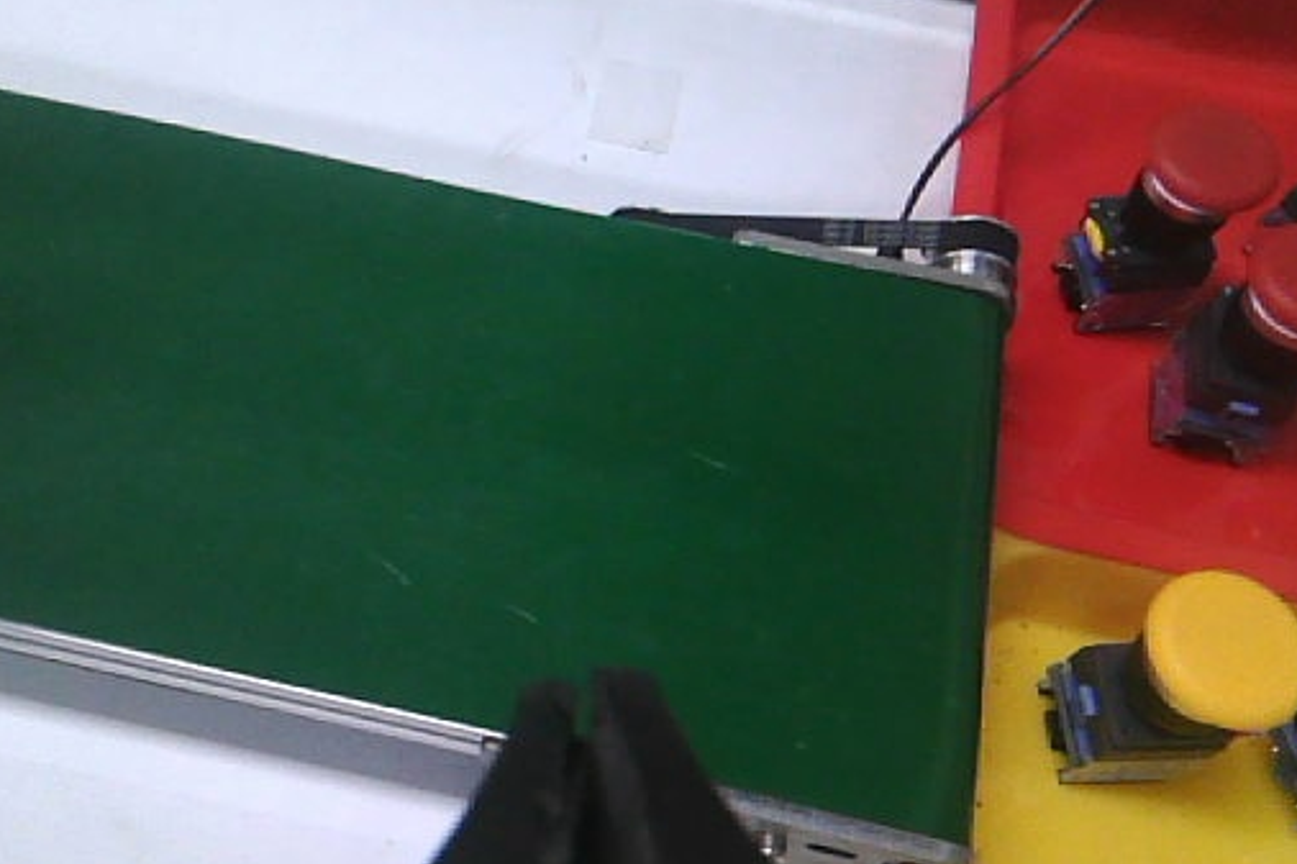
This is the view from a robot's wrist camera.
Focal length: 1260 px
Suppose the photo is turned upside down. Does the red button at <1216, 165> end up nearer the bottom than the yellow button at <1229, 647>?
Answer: yes
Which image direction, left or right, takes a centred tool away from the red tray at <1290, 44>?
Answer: left
